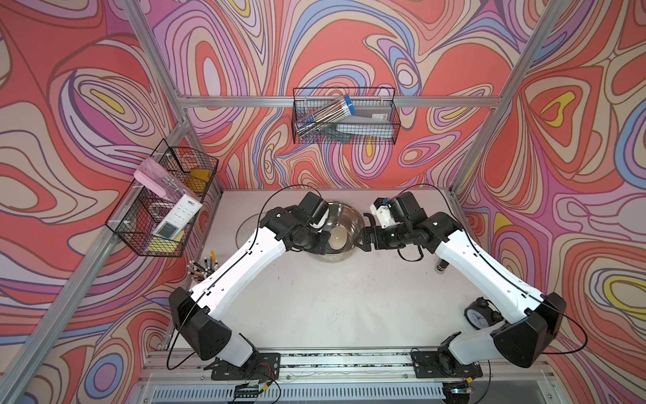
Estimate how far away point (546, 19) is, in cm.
72.1
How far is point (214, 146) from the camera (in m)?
1.064
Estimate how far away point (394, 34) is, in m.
0.783
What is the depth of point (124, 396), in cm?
68.2
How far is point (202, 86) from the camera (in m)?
0.881
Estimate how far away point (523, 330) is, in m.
0.402
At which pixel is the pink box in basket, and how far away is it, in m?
(153, 174), 0.685 m
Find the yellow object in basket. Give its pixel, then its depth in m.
(197, 179), 0.792 m
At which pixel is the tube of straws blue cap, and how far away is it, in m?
(343, 108), 0.788 m
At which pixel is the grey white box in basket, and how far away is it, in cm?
(374, 120), 90.0 cm
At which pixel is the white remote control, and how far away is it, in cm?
(183, 211), 69.3 cm
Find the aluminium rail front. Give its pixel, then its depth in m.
(380, 377), 0.741 m
